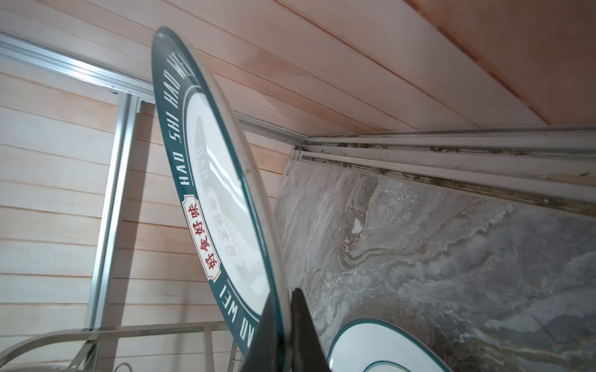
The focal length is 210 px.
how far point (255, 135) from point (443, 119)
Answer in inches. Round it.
Approx. 16 inches.
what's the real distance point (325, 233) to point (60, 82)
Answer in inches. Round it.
Approx. 23 inches.
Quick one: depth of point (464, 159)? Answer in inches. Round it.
Approx. 9 inches.
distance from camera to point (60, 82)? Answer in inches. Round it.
Approx. 16 inches.
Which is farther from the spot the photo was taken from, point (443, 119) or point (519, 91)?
Point (443, 119).
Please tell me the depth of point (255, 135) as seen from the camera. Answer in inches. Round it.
Approx. 22 inches.
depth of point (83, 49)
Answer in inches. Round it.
Approx. 13 inches.
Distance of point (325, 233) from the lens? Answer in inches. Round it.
Approx. 14 inches.
